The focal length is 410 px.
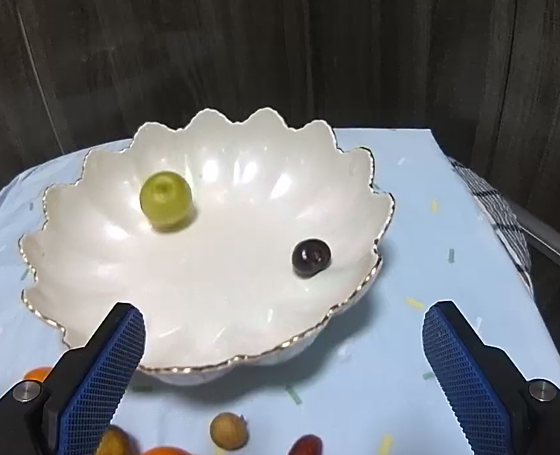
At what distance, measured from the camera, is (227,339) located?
273 millimetres

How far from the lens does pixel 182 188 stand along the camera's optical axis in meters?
0.351

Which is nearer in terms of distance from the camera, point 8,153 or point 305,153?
point 305,153

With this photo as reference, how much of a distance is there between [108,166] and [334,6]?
0.415 meters

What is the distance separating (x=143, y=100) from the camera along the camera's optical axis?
56.7 cm

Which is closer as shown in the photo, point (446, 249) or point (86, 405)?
point (86, 405)

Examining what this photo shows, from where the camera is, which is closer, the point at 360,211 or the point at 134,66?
the point at 360,211

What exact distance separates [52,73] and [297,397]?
509 millimetres

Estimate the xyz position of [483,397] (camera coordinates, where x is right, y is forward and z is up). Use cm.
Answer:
(4.3, 7.4, -3.7)

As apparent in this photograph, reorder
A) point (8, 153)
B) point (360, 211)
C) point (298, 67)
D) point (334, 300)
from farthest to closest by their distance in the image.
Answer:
point (298, 67), point (8, 153), point (360, 211), point (334, 300)

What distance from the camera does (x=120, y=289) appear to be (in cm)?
31.2

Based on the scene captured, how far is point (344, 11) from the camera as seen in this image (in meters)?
0.536

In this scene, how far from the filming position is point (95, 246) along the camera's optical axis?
1.102 ft

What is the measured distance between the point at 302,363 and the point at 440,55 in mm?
377

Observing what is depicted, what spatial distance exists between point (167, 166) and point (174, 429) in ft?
0.825

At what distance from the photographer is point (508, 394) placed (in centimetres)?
7.1

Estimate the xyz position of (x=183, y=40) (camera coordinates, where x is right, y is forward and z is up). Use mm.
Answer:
(-144, 545, 275)

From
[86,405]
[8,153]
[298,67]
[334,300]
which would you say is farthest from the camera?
[298,67]

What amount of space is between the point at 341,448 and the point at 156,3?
22.17 inches

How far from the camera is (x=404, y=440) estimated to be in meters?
0.210

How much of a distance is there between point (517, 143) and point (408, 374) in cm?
28.9

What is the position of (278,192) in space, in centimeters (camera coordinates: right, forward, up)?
(-0.2, 37.8, 3.3)

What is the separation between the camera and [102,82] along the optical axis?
20.42 inches
